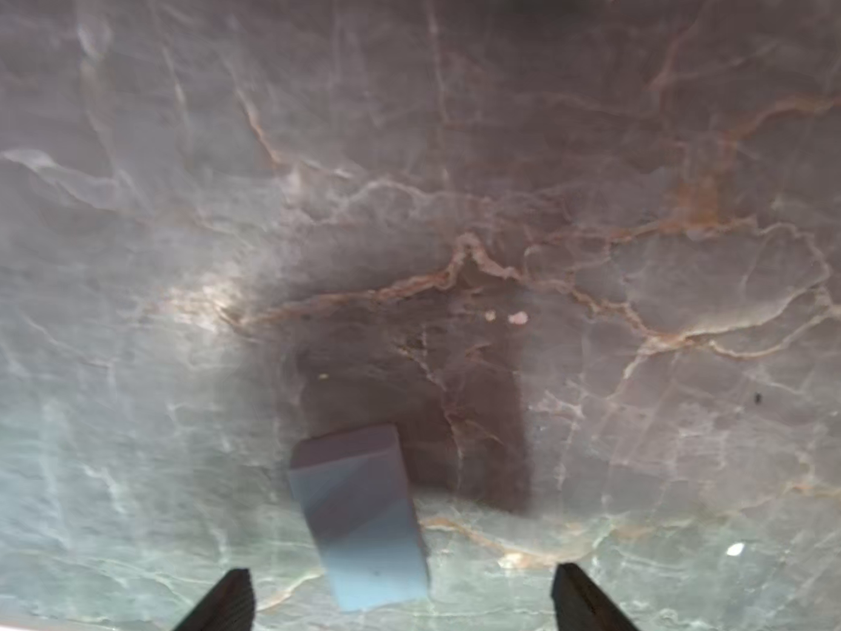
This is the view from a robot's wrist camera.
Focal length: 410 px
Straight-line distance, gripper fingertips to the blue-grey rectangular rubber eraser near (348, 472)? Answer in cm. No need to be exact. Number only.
3

